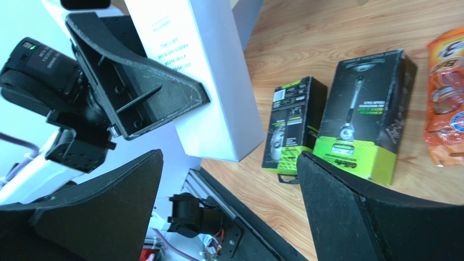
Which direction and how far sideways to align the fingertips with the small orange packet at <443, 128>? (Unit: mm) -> About 252 mm right.
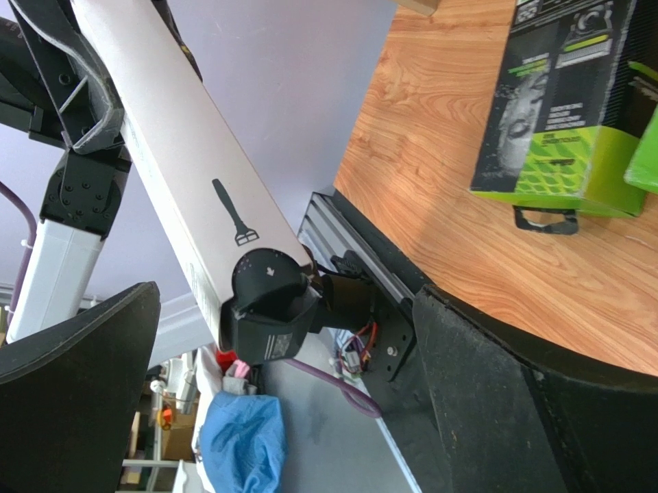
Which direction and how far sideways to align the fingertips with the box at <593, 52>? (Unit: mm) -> About 188 mm right.
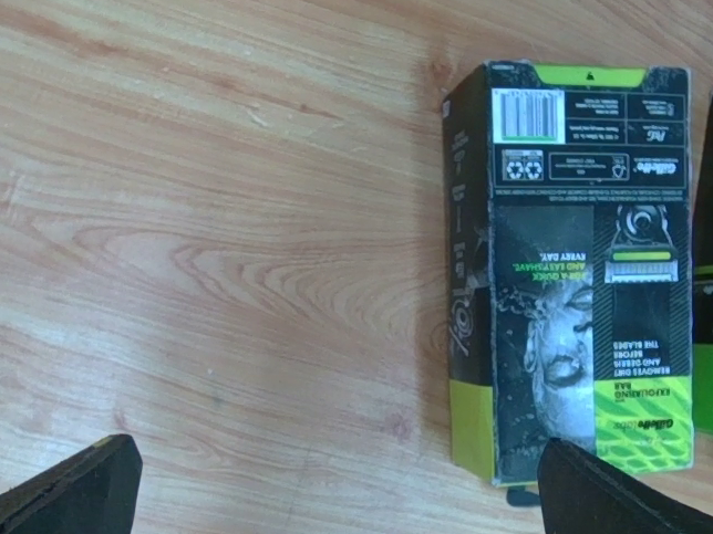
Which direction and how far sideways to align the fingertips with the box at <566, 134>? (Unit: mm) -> About 95 mm right.
